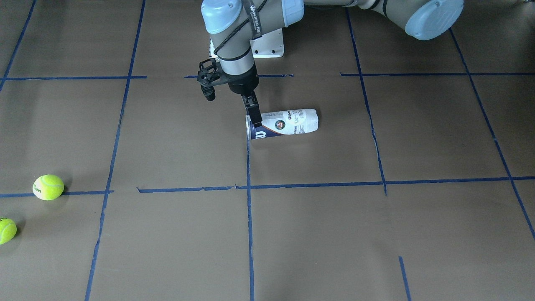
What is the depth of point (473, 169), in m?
0.888
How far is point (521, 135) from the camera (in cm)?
94.7
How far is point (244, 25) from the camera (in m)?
0.555
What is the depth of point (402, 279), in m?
0.749
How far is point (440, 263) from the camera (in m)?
0.773
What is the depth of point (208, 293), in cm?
71.9
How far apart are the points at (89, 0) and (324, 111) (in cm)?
99.0
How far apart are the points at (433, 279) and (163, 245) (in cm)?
71.1
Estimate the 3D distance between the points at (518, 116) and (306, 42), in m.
0.766
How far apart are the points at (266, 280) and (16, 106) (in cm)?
92.8
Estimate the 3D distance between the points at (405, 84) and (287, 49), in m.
0.434
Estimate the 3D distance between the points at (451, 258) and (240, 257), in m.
0.570
